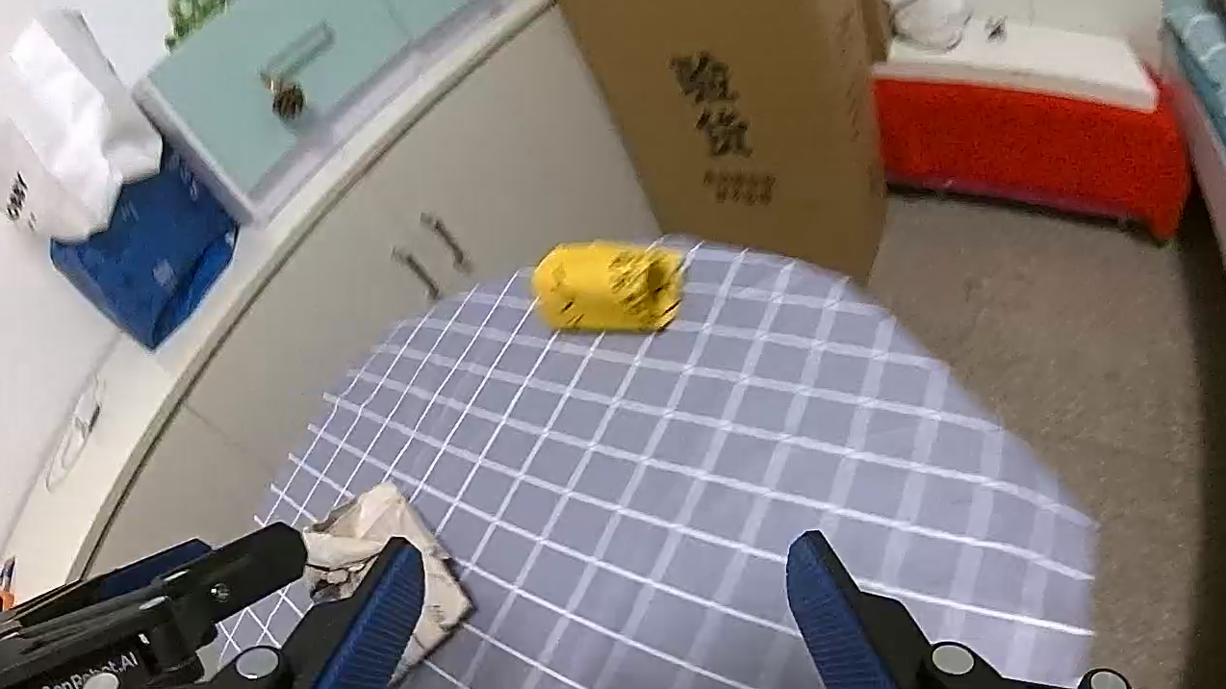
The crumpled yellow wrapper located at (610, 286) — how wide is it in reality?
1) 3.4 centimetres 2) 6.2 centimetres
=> 2
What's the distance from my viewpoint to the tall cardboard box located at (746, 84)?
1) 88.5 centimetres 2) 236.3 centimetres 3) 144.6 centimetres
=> 1
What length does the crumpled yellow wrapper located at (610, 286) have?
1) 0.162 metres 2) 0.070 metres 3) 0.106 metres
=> 3
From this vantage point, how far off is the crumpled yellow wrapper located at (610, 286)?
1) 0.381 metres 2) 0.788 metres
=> 1
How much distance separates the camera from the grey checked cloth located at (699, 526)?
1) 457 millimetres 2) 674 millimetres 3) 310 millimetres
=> 3
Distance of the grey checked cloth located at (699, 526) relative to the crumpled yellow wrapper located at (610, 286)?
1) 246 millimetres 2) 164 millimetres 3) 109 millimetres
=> 2
